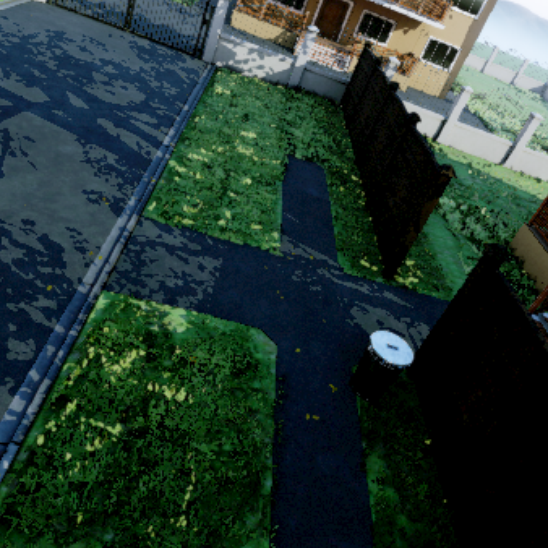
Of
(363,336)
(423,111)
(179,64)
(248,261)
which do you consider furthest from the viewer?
(423,111)

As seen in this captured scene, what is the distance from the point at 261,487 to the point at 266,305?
3.23m

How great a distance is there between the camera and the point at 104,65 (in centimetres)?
1523

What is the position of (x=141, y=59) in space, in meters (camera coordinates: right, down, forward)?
(-4.41, -7.22, 16.88)

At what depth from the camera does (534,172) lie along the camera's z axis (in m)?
21.6

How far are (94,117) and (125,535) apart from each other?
32.5ft

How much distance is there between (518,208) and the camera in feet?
56.7

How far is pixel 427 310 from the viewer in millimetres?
10177

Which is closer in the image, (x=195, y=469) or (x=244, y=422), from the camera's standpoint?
(x=195, y=469)

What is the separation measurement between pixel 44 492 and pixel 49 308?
2.68 m

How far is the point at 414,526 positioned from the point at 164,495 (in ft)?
9.86

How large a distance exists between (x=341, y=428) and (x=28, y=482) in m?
3.84

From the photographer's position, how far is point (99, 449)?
5806mm

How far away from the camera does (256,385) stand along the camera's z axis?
7.32 m

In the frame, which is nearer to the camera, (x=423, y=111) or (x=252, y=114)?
(x=252, y=114)

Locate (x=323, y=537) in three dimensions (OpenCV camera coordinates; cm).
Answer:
(55, 286, 592)

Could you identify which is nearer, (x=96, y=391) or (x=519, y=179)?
(x=96, y=391)

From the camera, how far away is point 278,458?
6500 mm

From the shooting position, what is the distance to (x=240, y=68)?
1948cm

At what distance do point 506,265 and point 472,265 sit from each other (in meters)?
1.07

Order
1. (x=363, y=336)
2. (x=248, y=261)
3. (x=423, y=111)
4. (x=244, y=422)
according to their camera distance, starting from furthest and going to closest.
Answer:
(x=423, y=111) > (x=248, y=261) > (x=363, y=336) > (x=244, y=422)

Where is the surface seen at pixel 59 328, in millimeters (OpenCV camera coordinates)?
(-2885, 706, 7064)

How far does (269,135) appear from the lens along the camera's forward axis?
590 inches
